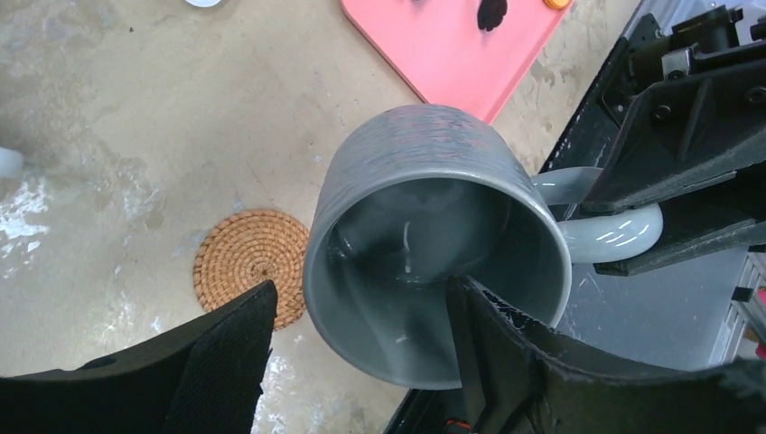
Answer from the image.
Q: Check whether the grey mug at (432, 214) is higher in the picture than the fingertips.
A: yes
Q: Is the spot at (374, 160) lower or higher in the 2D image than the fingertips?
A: higher
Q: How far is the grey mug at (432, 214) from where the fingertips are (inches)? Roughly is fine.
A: about 2 inches
